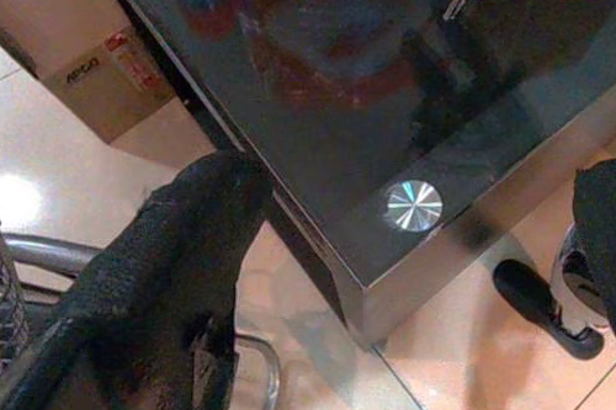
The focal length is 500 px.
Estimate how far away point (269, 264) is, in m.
0.774
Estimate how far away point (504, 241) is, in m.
0.768
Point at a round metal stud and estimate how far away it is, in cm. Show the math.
Location: (413, 206)
Opposite edges: (386, 202), (441, 210)
Size in pixels = √((441 − 386)² + (210 − 202)²) = 56 px
Real size ≈ 3.0 cm
Distance = focal length × real size / size in pixels = 500 × 3.0 / 56 = 26.8 cm
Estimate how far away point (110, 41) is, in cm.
73.9
